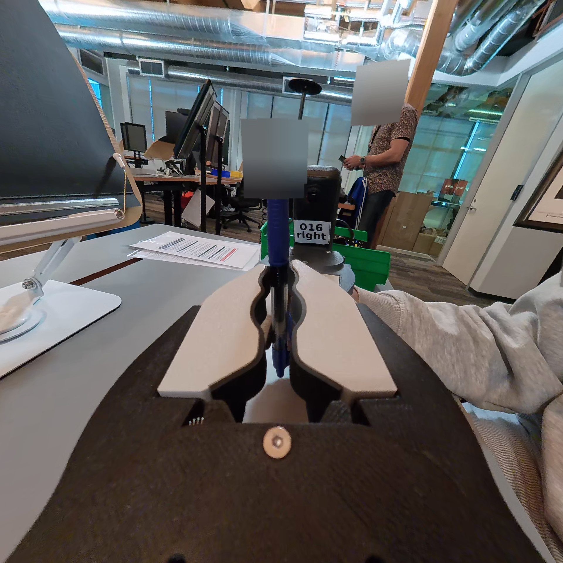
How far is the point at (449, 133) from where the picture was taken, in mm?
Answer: 4846 millimeters.
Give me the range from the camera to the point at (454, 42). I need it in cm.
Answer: 288.2 centimeters.
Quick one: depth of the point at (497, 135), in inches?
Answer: 117.6 inches.
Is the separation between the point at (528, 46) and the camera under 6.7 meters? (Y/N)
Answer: Y.
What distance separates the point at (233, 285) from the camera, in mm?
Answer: 106 millimeters.
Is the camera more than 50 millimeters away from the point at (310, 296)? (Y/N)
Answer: Y.
